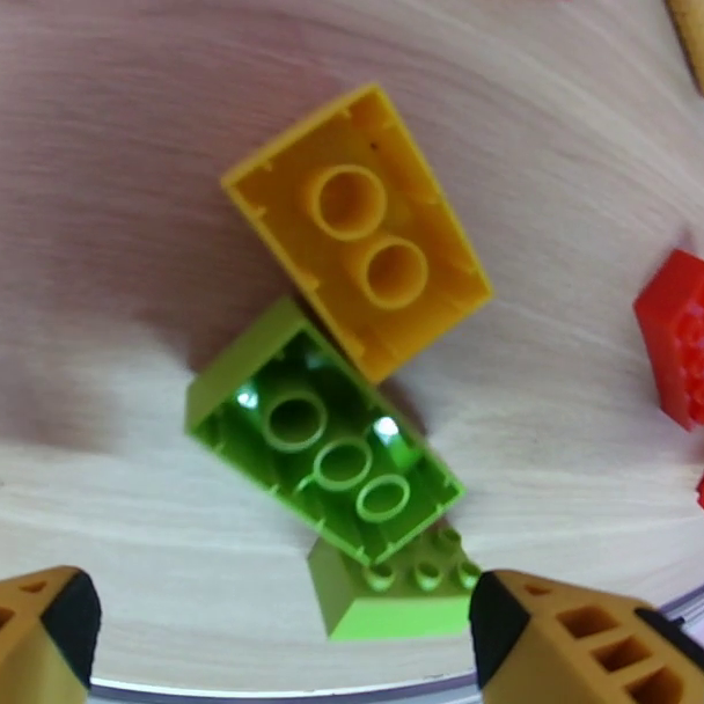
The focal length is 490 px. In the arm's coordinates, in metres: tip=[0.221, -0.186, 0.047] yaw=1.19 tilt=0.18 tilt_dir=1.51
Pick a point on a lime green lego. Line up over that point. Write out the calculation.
Lime green lego: pixel (278, 407)
Spot straight below the gripper: (260, 478)
Offset right in the image ≈ 0.001 m
Offset up in the image ≈ 0.032 m
Image right, in the arm's axes = (cos(yaw), sin(yaw)) = (cos(1.19), sin(1.19)) = (0.372, 0.928)
Image up, in the arm's axes = (-sin(yaw), cos(yaw)) = (-0.928, 0.372)
Move = offset right × image right + offset up × image up = 0.001 × (0.372, 0.928) + 0.032 × (-0.928, 0.372) = (-0.029, 0.013) m
Target = tip + move = (0.221, -0.186) + (-0.029, 0.013) = (0.192, -0.173) m
Distance to move = √((-0.029)² + 0.013²) = 0.032 m
Lined up already (within 0.02 m)? 0.032 ≥ 0.02, so no
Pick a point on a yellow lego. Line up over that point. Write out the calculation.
Yellow lego: pixel (342, 196)
Spot straight below the gripper: (260, 478)
Offset right in the image ≈ 0.012 m
Offset up in the image ≈ 0.074 m
Image right, in the arm's axes = (cos(yaw), sin(yaw)) = (cos(1.19), sin(1.19)) = (0.372, 0.928)
Image up, in the arm's axes = (-sin(yaw), cos(yaw)) = (-0.928, 0.372)
Move = offset right × image right + offset up × image up = 0.012 × (0.372, 0.928) + 0.074 × (-0.928, 0.372) = (-0.064, 0.039) m
Target = tip + move = (0.221, -0.186) + (-0.064, 0.039) = (0.157, -0.147) m
Distance to move = √((-0.064)² + 0.039²) = 0.075 m
Lined up already (within 0.02 m)? 0.075 ≥ 0.02, so no
